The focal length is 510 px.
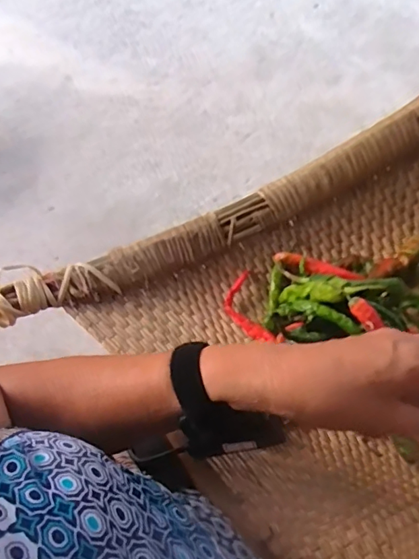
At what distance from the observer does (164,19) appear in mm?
1796

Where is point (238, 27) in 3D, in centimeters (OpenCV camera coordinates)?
(7.8, -79.3, 177.9)

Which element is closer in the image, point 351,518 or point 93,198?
point 351,518

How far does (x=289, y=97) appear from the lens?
1.546 meters

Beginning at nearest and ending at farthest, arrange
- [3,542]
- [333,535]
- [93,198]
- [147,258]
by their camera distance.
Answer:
[3,542] → [333,535] → [147,258] → [93,198]

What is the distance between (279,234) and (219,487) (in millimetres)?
261

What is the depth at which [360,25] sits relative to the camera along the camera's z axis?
1.728m

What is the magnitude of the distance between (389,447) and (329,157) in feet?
0.908

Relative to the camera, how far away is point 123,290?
48.6cm

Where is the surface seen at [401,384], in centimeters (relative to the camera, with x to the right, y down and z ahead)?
(11.2, 6.4, 31.1)

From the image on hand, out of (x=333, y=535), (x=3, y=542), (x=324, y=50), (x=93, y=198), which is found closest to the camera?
(x=3, y=542)

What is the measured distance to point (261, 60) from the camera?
1655 millimetres

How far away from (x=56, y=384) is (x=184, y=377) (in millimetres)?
92

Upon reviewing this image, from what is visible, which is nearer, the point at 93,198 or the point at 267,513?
the point at 267,513

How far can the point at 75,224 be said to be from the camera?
1.227 metres

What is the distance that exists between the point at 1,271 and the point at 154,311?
147mm

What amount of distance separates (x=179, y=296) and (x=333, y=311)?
147 millimetres

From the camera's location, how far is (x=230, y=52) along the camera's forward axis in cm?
166.7

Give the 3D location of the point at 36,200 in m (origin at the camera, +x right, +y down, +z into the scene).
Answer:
(-0.429, -0.190, 1.249)

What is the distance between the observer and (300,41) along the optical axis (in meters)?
1.736

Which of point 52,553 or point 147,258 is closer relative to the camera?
point 52,553

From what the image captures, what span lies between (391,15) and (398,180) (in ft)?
4.924

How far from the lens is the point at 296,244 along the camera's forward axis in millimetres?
540
